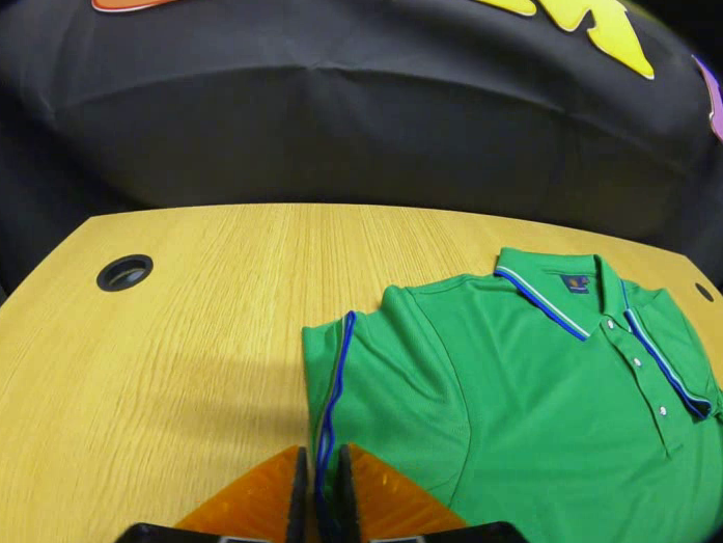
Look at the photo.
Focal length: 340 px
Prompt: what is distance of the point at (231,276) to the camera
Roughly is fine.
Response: Roughly 0.23 m.

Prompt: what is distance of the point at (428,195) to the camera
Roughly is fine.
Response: Roughly 0.38 m.

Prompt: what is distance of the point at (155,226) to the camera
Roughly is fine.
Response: Roughly 0.30 m.

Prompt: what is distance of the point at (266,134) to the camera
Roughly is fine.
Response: Roughly 0.32 m.

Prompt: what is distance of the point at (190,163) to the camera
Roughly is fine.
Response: Roughly 0.32 m.

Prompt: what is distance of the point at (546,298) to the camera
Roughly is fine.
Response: Roughly 0.24 m.

